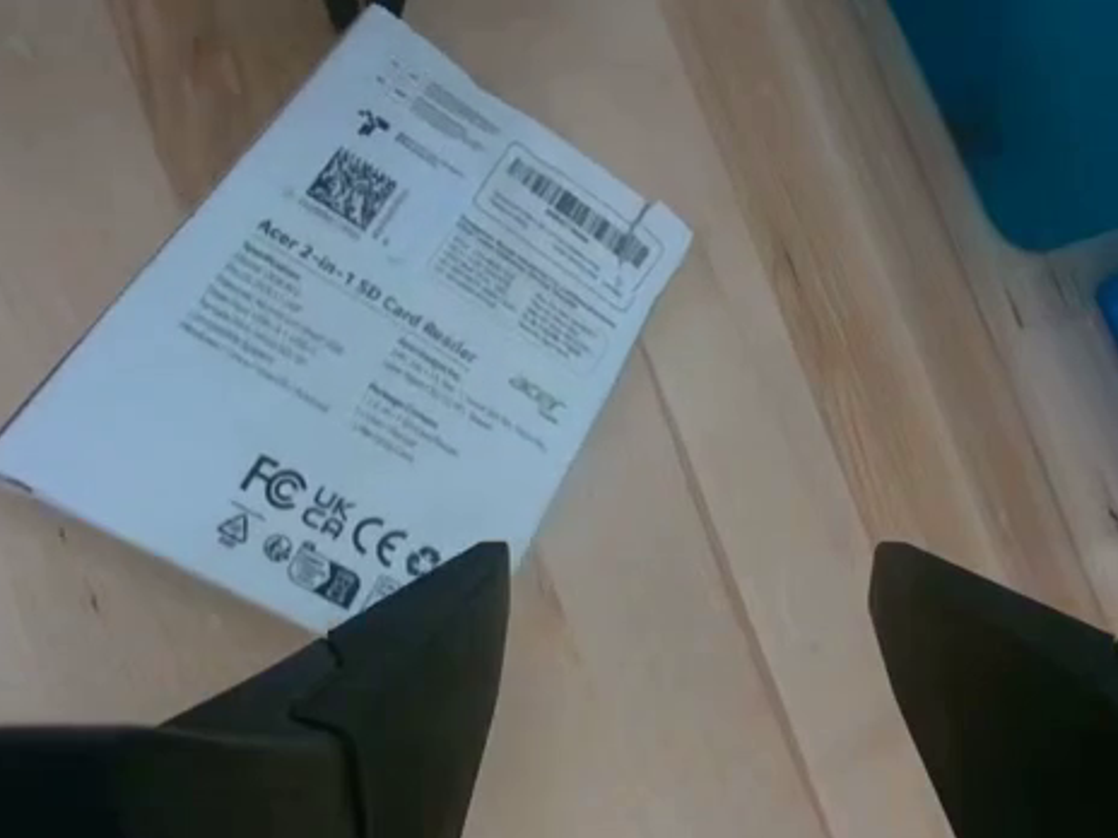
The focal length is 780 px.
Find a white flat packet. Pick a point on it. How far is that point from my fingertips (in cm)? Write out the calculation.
Where the fingertips would meet: at (695, 569), depth ~ 10.9 cm
White flat packet: at (340, 335), depth ~ 14.5 cm
Forward = object depth - fingertip depth = 14.5 - 10.9 = 3.6 cm
Right of the fingertips ~ -6.2 cm
Down from the fingertips ~ -3.7 cm
Distance = sqrt(forward**2 + right**2 + down**2) = sqrt(3.6**2 + (-6.2)**2 + (-3.7)**2) = 8.1 cm
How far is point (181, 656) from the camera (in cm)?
13.6
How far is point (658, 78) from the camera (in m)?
0.207
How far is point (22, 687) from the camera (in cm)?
12.6
